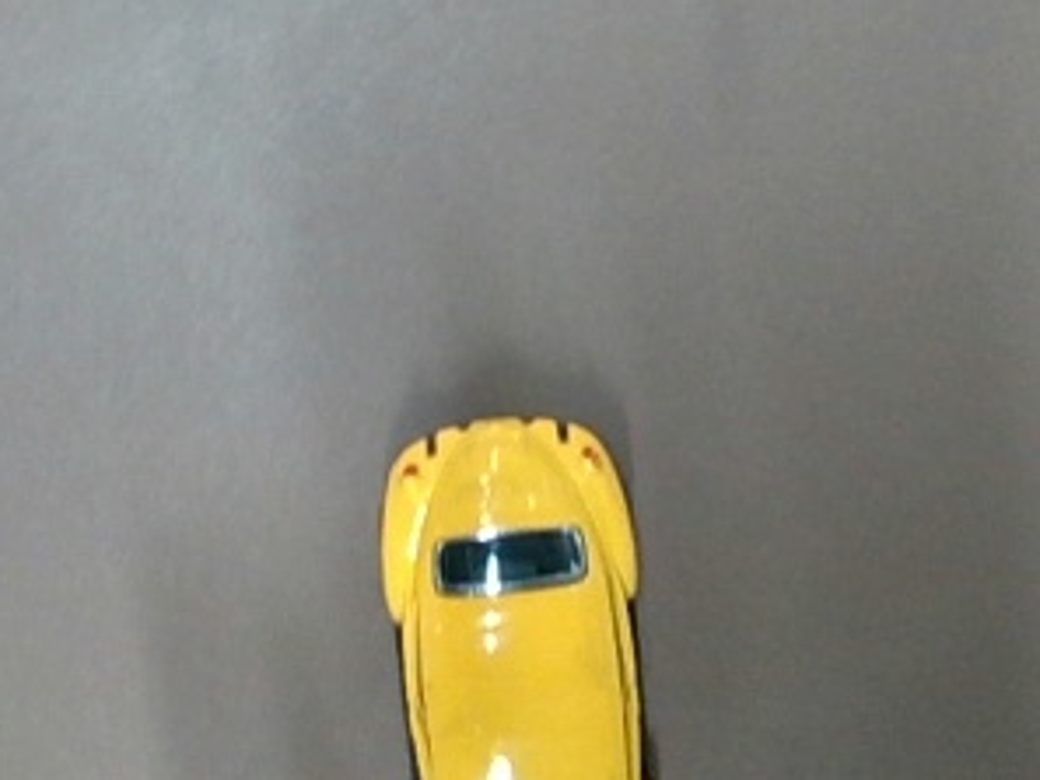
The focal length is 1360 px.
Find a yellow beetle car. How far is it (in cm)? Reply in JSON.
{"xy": [505, 550], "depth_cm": 24.0}
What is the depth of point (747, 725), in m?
0.28
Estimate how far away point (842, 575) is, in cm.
27.3
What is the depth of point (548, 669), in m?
0.24
